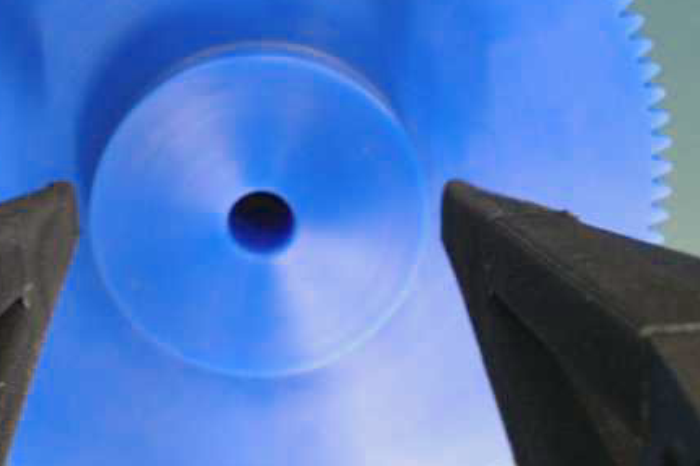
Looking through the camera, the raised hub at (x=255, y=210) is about 0.198 meters away.
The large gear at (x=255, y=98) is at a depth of 0.184 meters.
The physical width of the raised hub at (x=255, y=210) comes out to 0.061 meters.
